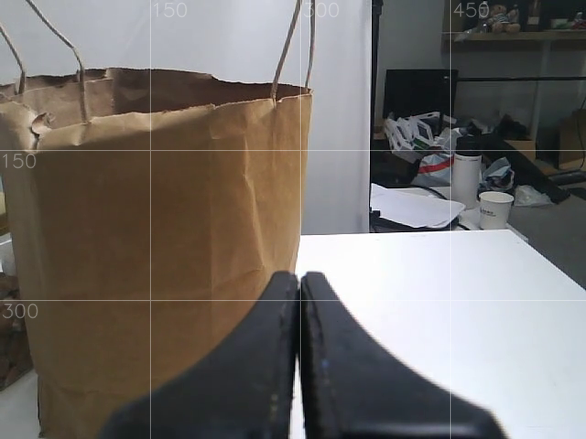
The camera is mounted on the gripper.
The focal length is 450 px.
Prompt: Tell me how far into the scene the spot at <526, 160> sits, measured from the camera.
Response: Along the camera's viewing axis, the spot at <526, 160> is 3.24 m out.

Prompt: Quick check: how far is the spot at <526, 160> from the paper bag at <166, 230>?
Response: The spot at <526, 160> and the paper bag at <166, 230> sit about 3.44 m from each other.

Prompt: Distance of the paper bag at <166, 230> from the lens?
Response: Looking through the camera, the paper bag at <166, 230> is about 0.29 m away.

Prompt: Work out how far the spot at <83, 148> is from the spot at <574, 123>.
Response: In the real scene, the spot at <83, 148> and the spot at <574, 123> are separated by 4.15 m, point to point.

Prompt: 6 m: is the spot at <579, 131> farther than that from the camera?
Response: No.

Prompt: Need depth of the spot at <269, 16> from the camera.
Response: Measured from the camera, the spot at <269, 16> is 0.84 m away.

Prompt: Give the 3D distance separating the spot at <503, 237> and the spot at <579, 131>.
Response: The distance from the spot at <503, 237> to the spot at <579, 131> is 3.52 m.

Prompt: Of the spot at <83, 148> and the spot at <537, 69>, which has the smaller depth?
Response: Of the spot at <537, 69> and the spot at <83, 148>, the one nearer the lens is the spot at <83, 148>.

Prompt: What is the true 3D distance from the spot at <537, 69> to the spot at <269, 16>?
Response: The real-world distance between the spot at <537, 69> and the spot at <269, 16> is approximately 3.49 m.

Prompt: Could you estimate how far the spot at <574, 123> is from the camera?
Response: The spot at <574, 123> has a depth from the camera of 3.62 m.

